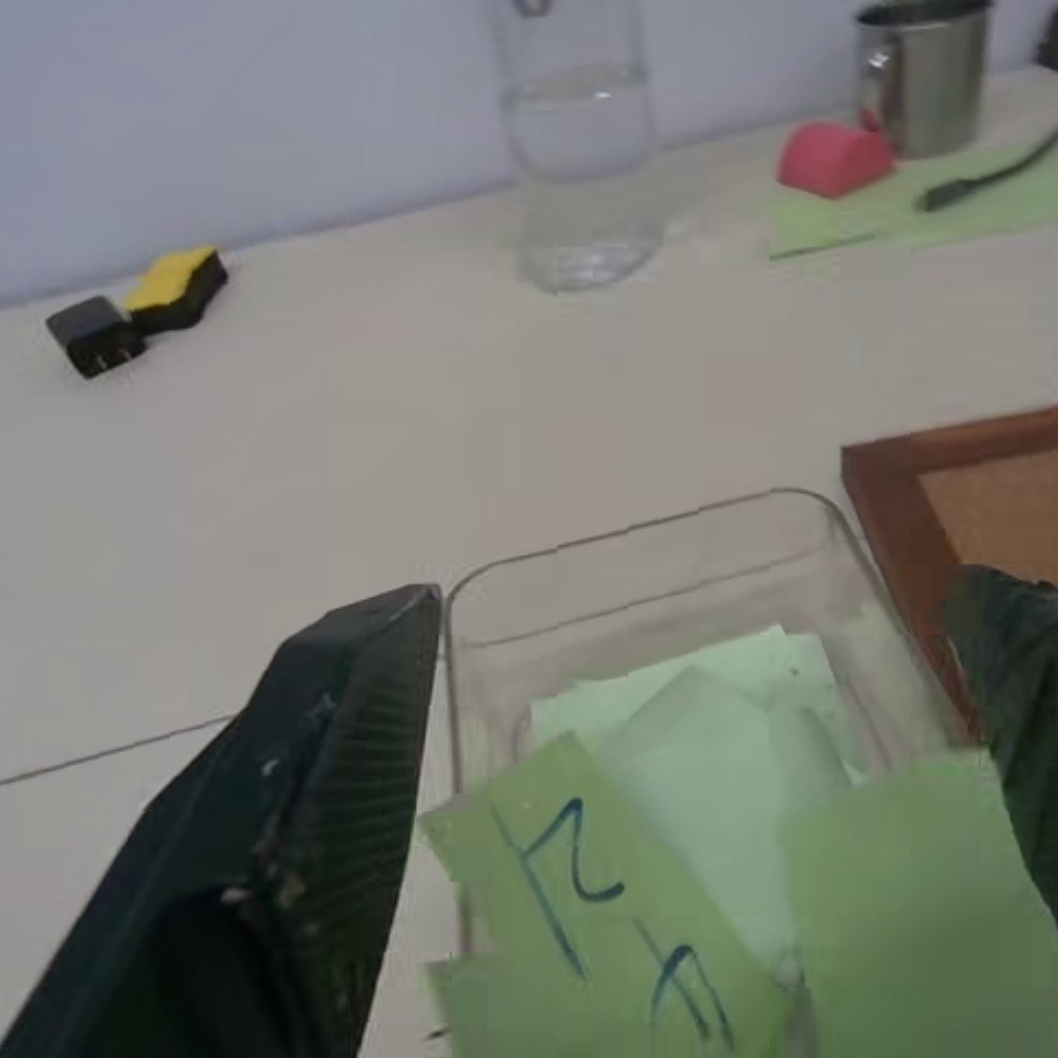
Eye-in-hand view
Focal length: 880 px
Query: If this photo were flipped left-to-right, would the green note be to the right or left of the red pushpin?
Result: Right
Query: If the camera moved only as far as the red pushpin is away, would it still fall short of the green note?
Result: No
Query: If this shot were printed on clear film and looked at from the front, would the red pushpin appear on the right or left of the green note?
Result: Right
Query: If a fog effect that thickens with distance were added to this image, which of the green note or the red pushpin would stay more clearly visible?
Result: The green note
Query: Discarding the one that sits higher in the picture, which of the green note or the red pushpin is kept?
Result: The green note
